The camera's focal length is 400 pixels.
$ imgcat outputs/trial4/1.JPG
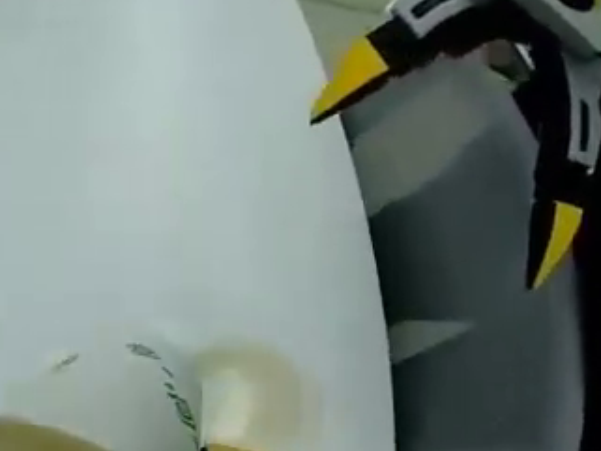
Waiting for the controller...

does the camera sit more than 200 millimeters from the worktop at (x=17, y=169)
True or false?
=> True.
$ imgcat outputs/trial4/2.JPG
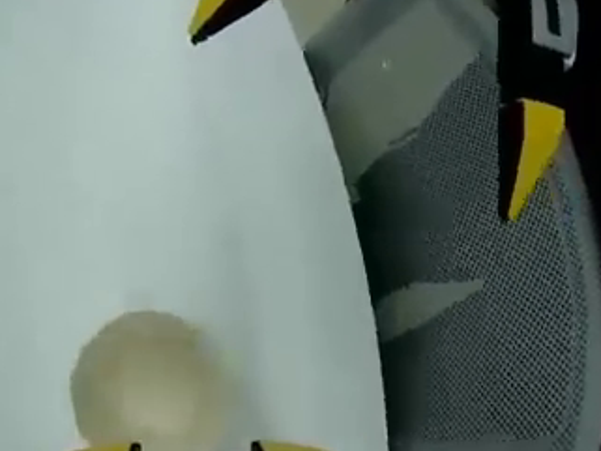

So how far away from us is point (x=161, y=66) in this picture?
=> 340 millimeters.
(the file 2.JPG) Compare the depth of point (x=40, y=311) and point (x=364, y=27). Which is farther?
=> Point (x=364, y=27).
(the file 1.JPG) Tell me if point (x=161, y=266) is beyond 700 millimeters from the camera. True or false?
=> False.
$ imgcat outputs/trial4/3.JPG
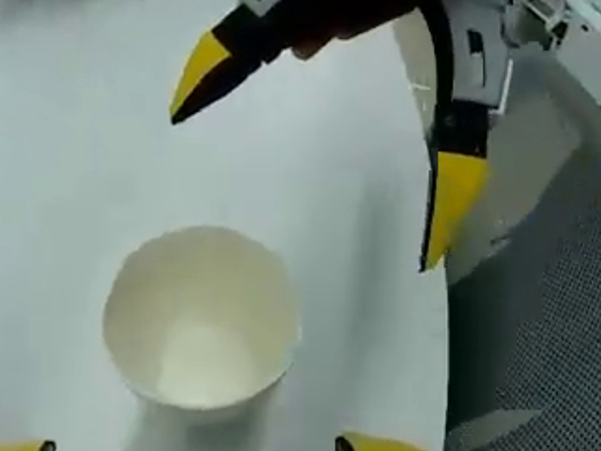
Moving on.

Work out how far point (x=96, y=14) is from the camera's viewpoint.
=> 522 millimeters.
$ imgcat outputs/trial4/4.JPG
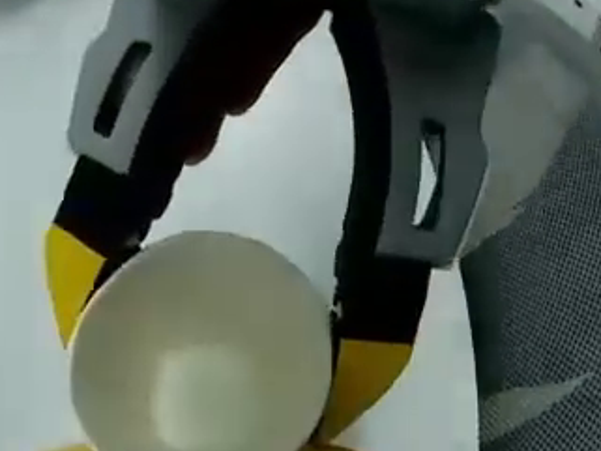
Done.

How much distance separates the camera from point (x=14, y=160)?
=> 277 millimeters.
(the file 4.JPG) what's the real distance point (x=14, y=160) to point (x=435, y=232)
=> 339 millimeters.
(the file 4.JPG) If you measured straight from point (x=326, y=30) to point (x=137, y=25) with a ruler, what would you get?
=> 427 millimeters.
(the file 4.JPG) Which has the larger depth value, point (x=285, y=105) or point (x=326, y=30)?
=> Point (x=326, y=30).
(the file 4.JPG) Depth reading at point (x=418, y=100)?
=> 84 millimeters.
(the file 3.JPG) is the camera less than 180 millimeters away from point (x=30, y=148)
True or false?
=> False.
